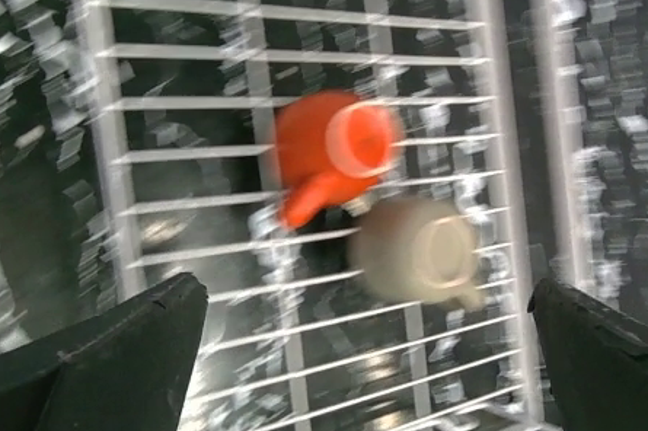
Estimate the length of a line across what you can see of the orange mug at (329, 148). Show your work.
True size ≈ 6.1 cm
Edges: (304, 98), (355, 198)
Size in the image = √((355 − 304)² + (198 − 98)²) = 112 px
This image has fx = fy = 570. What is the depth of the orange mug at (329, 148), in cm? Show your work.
Distance = focal length × true size ÷ size in the image = 570 × 6.1 ÷ 112 = 31.0 cm
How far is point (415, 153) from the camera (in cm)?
42.7
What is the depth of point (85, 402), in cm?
8.7
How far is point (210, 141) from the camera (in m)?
0.349
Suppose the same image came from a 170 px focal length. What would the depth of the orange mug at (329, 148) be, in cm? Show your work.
Distance = focal length × true size ÷ size in the image = 170 × 6.1 ÷ 112 = 9.3 cm
